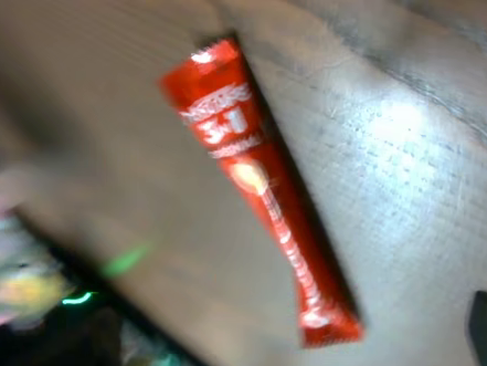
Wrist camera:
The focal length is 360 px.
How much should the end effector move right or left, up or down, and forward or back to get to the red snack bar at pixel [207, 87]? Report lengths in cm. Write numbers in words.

left: three centimetres; up: five centimetres; forward: seven centimetres

